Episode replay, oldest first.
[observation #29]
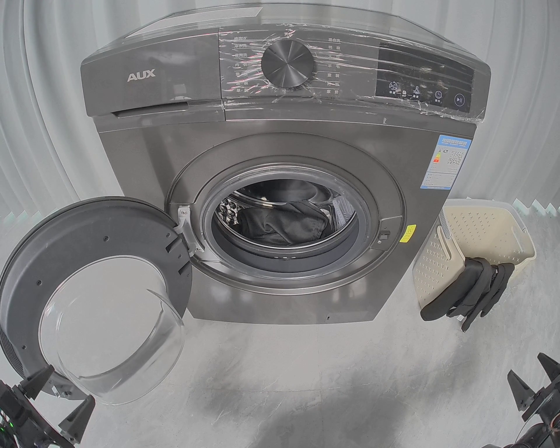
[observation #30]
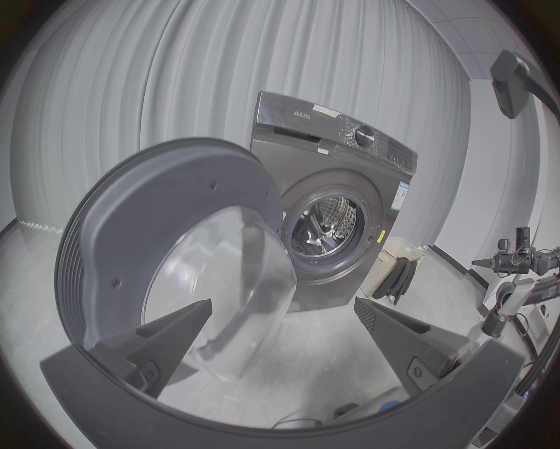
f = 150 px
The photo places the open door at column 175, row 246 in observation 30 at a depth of 135 mm.
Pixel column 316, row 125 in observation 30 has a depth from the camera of 333 mm.
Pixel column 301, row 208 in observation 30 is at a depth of 446 mm.
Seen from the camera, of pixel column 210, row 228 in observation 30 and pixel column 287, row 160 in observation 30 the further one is pixel column 287, row 160 in observation 30.
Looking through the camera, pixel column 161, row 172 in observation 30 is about 100 mm away.
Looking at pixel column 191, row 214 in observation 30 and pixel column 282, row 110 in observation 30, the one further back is pixel column 282, row 110 in observation 30.
